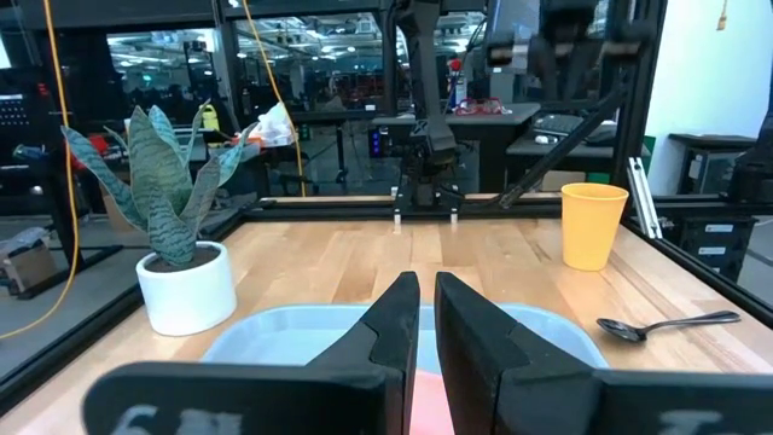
Operator: After the wrist spins the camera half a turn around its viewing axis, where would the potted plant at pixel 164,203 be relative to the cup at pixel 592,201: right or left? Return JSON.
Robot: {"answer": "right"}
Operator: To keep the potted plant at pixel 164,203 from colliding with the dark spoon at pixel 634,334, which sideways direction in the image should it not be moved, left or right? Return JSON.
Robot: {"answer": "right"}
